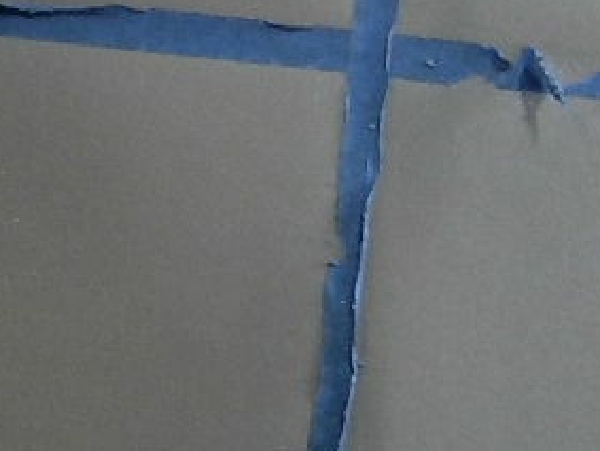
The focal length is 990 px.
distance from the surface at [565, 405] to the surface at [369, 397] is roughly forty-four millimetres
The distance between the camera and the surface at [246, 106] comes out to two hundred twenty-four millimetres.
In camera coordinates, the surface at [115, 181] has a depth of two hundred twenty millimetres.
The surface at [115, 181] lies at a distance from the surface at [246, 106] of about thirty-four millimetres.
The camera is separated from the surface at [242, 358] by two hundred eighteen millimetres.
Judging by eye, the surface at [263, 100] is two hundred twenty-four millimetres from the camera.
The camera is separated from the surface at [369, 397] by two hundred eighteen millimetres.
